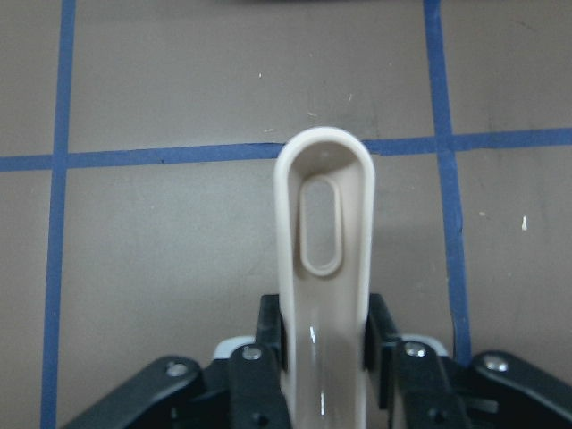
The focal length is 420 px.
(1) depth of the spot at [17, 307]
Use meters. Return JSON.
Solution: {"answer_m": 0.255}
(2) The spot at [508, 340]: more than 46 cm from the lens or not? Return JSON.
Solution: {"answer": false}
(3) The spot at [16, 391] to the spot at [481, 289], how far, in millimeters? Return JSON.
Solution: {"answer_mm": 278}
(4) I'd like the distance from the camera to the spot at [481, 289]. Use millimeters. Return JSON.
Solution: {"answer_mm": 229}
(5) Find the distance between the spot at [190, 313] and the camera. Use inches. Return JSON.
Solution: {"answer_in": 9.6}
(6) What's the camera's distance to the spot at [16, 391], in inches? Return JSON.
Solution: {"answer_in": 9.8}
